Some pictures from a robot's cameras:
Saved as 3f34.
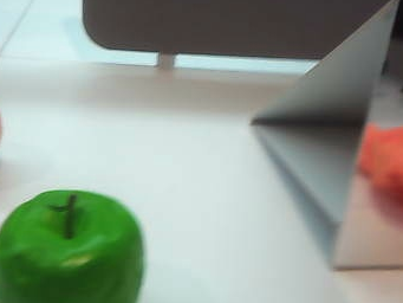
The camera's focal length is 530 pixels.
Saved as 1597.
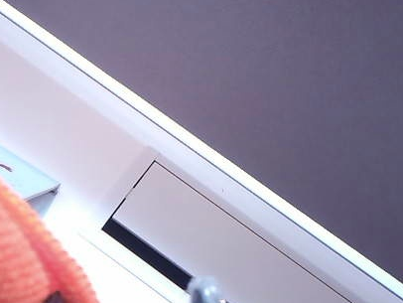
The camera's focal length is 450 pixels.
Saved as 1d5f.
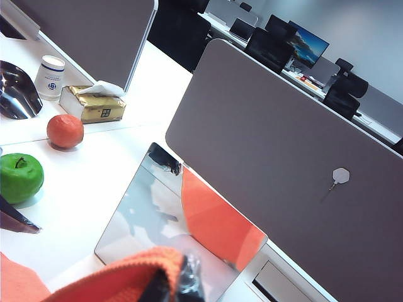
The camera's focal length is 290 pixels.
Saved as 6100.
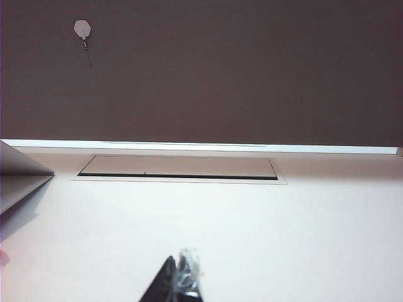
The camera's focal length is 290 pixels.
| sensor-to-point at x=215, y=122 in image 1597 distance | 396 mm |
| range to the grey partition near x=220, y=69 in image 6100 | 572 mm |
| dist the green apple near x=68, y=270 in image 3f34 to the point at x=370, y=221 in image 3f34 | 202 mm |
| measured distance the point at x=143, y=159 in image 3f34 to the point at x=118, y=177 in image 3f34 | 37 mm |
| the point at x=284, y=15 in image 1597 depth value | 326 mm |
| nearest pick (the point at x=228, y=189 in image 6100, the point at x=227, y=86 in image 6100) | the point at x=228, y=189 in image 6100 |
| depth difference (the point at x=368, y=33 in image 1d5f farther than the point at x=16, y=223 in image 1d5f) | 3643 mm |
